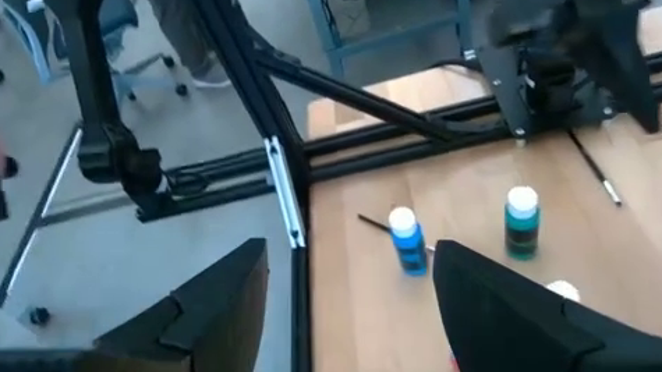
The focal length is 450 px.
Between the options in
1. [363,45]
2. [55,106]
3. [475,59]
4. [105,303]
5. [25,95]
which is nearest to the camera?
[475,59]

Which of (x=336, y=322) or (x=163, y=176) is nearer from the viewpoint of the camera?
(x=336, y=322)

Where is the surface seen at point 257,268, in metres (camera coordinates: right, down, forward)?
(-0.015, 0.016, 0.090)

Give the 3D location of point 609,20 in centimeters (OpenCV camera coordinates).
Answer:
(15.4, -9.2, 25.3)

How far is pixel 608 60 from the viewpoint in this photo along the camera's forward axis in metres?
0.264

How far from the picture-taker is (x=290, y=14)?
2683mm

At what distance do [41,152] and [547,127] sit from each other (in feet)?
9.385

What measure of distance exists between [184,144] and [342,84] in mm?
1880

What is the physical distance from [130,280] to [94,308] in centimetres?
17.0

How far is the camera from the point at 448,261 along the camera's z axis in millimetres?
97

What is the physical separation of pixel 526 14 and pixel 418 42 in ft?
6.561

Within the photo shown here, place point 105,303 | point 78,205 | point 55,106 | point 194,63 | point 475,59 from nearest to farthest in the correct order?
point 475,59 < point 105,303 < point 78,205 < point 194,63 < point 55,106

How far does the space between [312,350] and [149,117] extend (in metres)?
2.315

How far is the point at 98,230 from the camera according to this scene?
2.034 metres

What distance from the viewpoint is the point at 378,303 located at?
53.6cm

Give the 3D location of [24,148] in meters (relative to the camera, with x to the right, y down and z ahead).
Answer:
(-1.904, -0.233, 2.712)

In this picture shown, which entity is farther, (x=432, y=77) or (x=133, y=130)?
(x=133, y=130)

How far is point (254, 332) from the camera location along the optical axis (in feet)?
0.297

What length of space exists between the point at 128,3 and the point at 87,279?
1.452m

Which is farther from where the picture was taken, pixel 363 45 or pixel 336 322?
pixel 363 45

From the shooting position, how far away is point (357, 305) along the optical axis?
0.543 meters

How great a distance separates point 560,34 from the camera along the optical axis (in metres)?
0.274

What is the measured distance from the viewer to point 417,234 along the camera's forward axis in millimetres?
491
